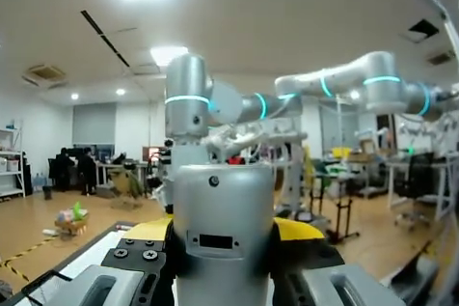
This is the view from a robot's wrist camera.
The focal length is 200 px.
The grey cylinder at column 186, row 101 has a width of 0.089 meters.
